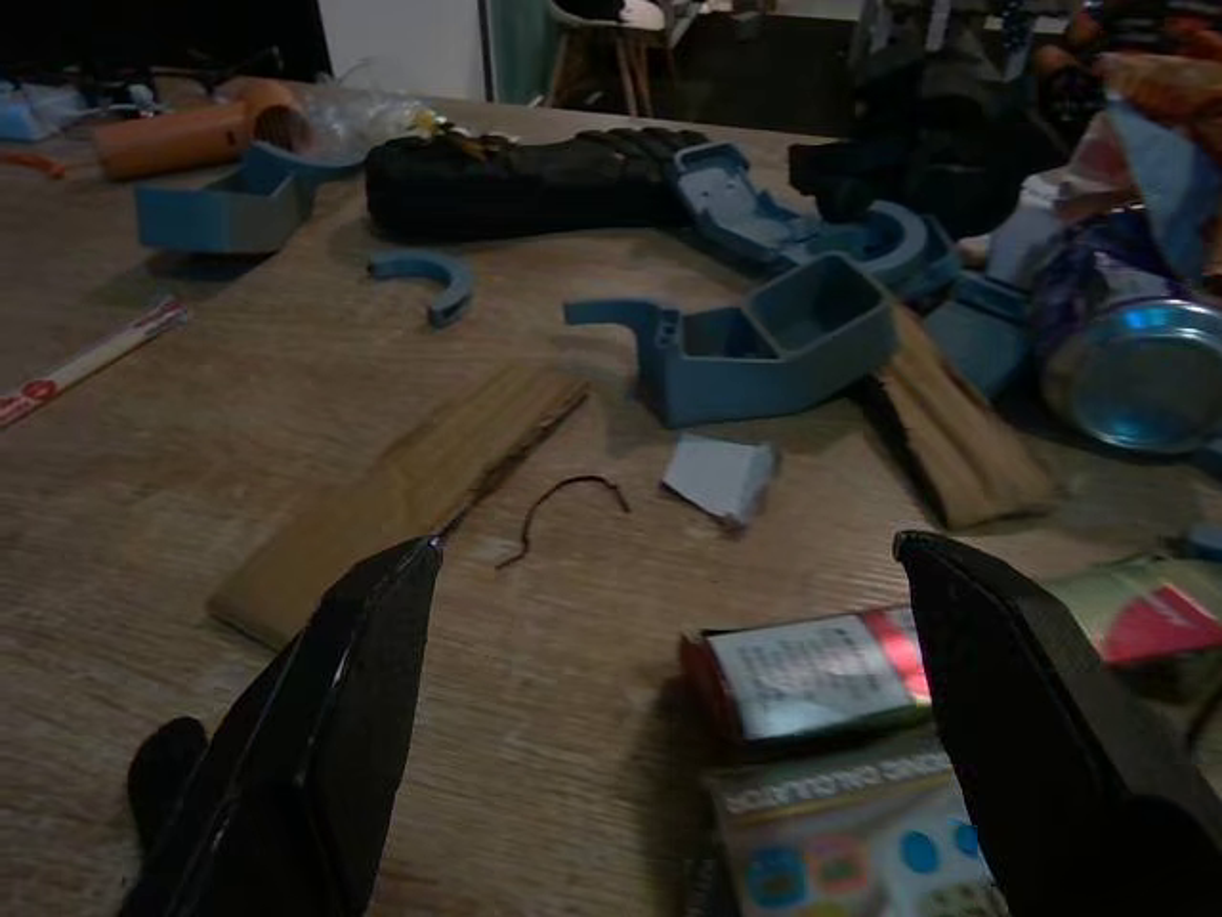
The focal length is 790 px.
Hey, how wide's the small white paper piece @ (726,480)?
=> around 35 mm
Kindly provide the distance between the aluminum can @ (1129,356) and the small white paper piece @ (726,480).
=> around 146 mm
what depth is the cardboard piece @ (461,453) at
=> around 282 mm
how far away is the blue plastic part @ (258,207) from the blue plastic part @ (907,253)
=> around 318 mm
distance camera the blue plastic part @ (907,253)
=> around 358 mm
